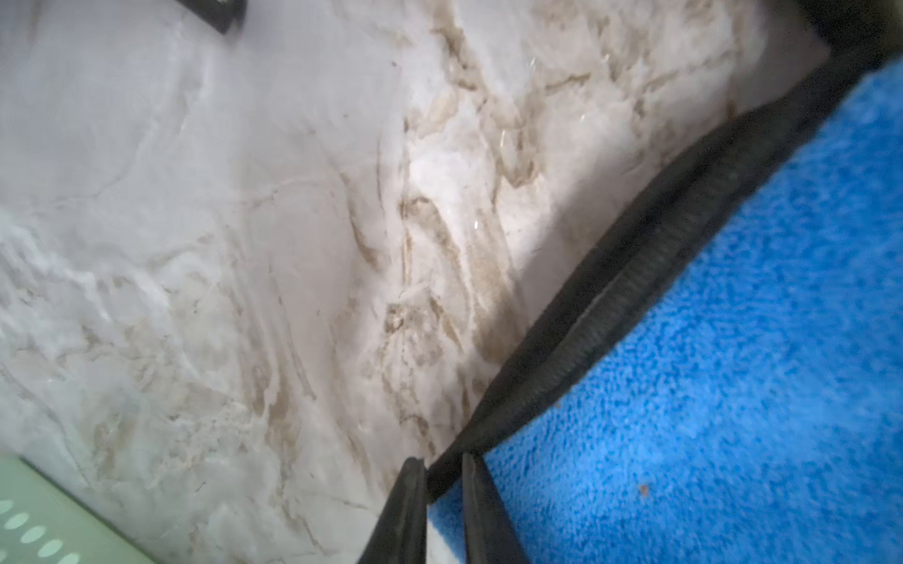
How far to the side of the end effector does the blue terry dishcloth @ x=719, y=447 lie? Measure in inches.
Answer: right: 3 in
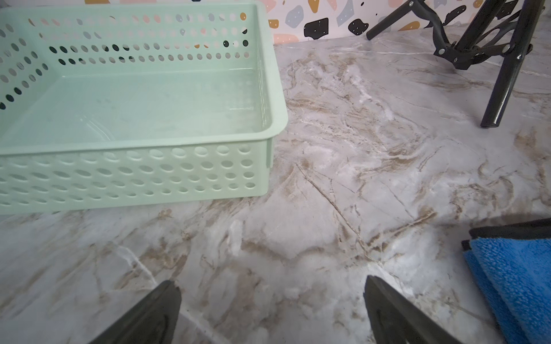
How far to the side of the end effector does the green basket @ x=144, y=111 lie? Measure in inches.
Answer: left: 7 in
